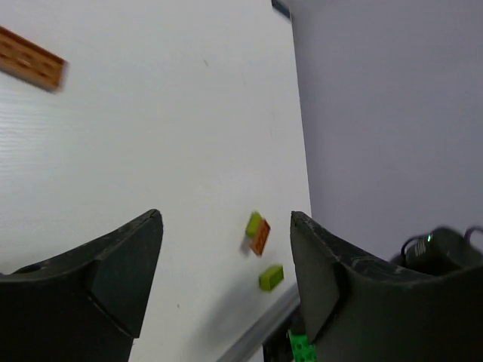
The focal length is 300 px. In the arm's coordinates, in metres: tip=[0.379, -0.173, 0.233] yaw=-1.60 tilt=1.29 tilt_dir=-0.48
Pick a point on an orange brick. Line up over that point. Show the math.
Orange brick: pixel (257, 245)
Where the gripper would land: (33, 222)
Error right in the image ≈ 0.353 m
Error up in the image ≈ -0.033 m
Image right, in the arm's axes = (cos(yaw), sin(yaw)) = (cos(-1.60), sin(-1.60)) = (-0.029, -1.000)
Image up, in the arm's axes = (-sin(yaw), cos(yaw)) = (1.000, -0.029)
Move = error right * image right + error up * image up = 0.353 * (-0.029, -1.000) + (-0.033) * (1.000, -0.029) = (-0.043, -0.352) m
Target = tip + move = (0.379, -0.173) + (-0.043, -0.352) = (0.336, -0.525) m
Length of the move = sqrt((-0.043)^2 + (-0.352)^2) = 0.355 m
Lined up before the move (within 0.02 m)? 0.355 >= 0.02, so no
